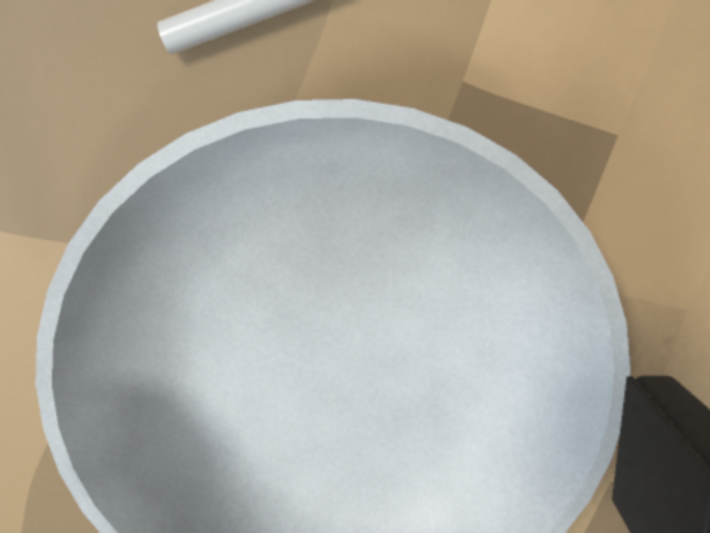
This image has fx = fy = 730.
The depth of the bowl at pixel (332, 335) exceeds that of point (222, 28) by 2.2 centimetres.
The camera is separated from point (570, 399) by 15.0 centimetres.
Seen from the camera, point (230, 319) lies at a depth of 15.4 centimetres.
